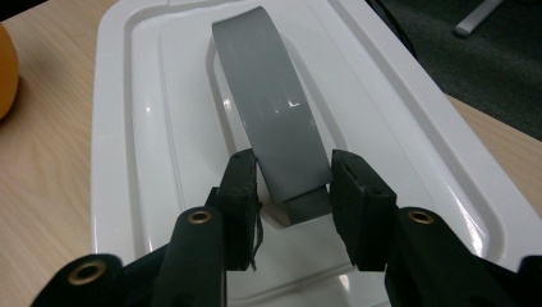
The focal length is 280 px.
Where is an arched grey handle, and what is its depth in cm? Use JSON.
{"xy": [269, 96], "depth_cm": 11.0}
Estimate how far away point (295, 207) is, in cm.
11.4
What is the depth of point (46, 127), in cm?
29.5
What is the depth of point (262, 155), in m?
0.11
